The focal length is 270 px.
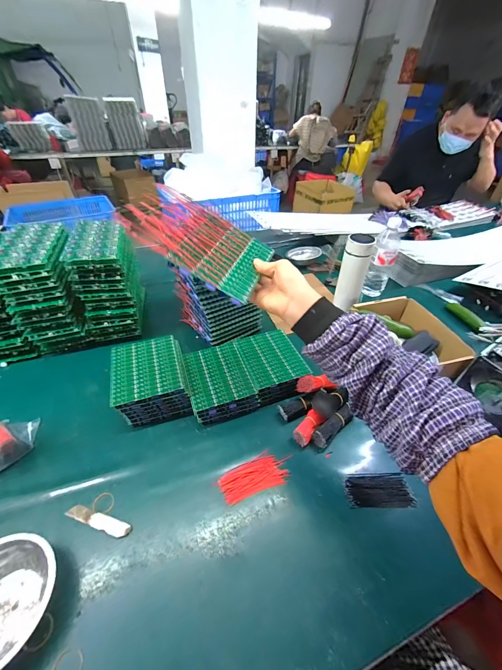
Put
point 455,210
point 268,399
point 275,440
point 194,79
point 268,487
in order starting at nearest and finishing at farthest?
point 268,487, point 275,440, point 268,399, point 455,210, point 194,79

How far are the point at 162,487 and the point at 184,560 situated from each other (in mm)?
103

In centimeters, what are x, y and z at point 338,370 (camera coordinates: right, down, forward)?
(11.1, 4.5, 34.1)

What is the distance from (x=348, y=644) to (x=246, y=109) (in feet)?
6.962

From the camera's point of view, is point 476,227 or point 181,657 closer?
point 181,657

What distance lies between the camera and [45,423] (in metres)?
0.509

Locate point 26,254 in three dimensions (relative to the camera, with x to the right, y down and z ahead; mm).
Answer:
(-448, -161, 538)

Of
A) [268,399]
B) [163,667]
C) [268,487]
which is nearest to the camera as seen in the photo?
[163,667]

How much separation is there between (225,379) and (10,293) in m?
0.460

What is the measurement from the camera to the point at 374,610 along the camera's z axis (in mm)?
333

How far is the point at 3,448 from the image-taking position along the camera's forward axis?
1.410ft

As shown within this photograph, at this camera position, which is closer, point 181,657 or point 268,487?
point 181,657

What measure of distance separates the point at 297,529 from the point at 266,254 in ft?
1.401

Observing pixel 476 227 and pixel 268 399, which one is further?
pixel 476 227

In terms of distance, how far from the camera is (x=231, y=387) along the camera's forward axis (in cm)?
52.6

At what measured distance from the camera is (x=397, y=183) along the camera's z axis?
4.562 ft

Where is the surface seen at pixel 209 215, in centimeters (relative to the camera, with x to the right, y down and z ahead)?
(-6.6, -19.1, 43.3)

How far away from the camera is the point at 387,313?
75.1cm

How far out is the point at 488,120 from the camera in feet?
3.776

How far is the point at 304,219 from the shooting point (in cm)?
132.9

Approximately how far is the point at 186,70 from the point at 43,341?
6.300 feet

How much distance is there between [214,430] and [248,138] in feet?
6.023

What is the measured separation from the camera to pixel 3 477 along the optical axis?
44.3 cm
